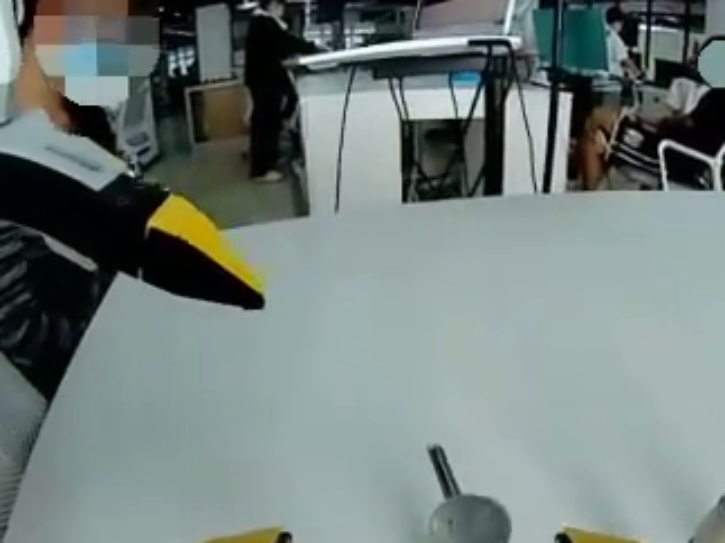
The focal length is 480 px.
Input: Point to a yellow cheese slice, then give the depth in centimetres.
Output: I don't see the yellow cheese slice anywhere in the frame.
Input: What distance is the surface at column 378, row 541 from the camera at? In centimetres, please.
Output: Estimated at 15.8 cm.
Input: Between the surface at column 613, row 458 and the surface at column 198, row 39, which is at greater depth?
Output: The surface at column 198, row 39.
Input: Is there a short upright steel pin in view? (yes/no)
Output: yes
